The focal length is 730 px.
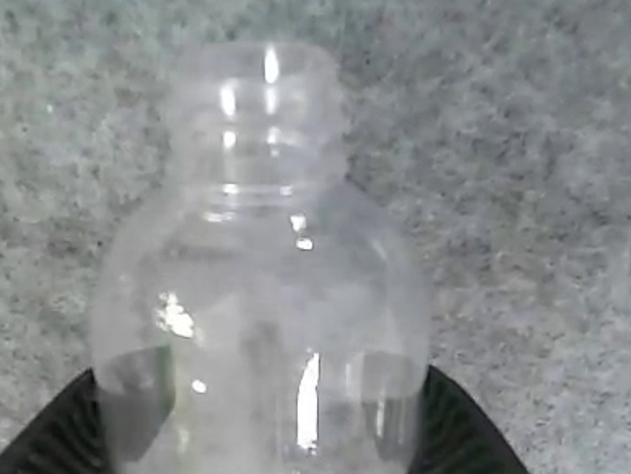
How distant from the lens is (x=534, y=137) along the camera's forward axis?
132mm

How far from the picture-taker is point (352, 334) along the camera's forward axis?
5.00 inches

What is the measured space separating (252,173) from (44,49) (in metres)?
0.04

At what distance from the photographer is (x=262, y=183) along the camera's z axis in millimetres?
120

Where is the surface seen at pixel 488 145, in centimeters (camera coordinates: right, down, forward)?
(3.1, -1.6, 13.3)

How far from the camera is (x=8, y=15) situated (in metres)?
0.12

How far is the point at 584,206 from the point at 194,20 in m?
0.08

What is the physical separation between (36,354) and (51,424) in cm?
5.0

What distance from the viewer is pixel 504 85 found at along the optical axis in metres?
0.13

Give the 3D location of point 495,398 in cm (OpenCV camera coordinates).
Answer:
(3.8, 3.4, 15.6)

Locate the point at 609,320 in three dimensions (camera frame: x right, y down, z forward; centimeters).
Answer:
(5.8, 1.7, 14.7)

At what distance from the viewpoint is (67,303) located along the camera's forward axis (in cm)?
14.7

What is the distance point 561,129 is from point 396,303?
0.04 m

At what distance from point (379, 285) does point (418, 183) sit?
0.02 meters

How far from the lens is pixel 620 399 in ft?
0.51

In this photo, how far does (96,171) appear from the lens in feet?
0.44

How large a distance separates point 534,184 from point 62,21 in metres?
0.09

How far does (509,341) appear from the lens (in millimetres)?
150
